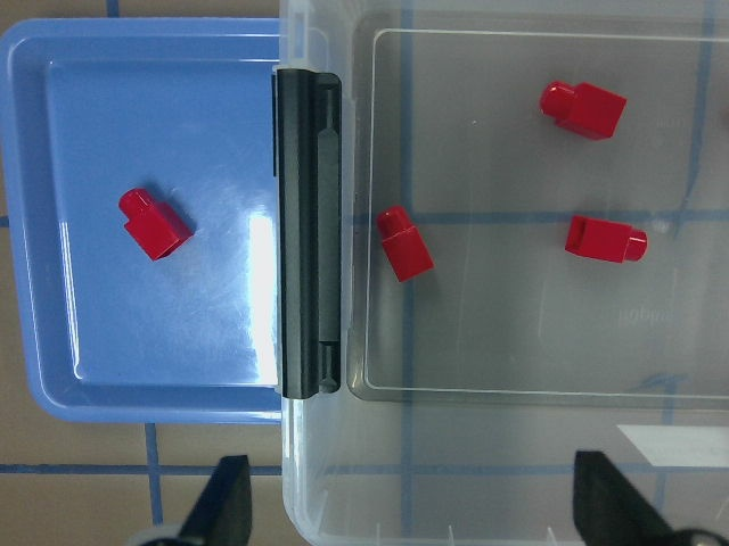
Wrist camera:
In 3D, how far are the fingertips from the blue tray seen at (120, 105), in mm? 406 mm
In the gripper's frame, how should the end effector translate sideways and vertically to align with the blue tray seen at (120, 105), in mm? left 220 mm; up 166 mm
